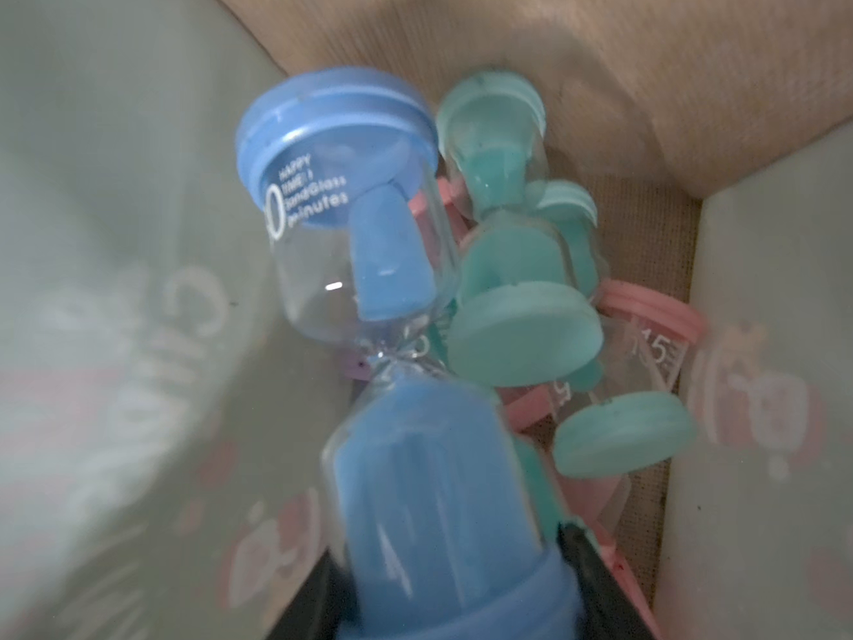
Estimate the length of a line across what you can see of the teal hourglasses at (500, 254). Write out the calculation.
Actual size ≈ 9.1 cm
Edges: (457, 84), (534, 383)
Size in the image = √((534 - 457)² + (383 - 84)²) = 309 px
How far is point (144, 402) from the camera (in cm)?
10.6
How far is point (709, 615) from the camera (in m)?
0.158
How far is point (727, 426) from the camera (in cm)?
16.2
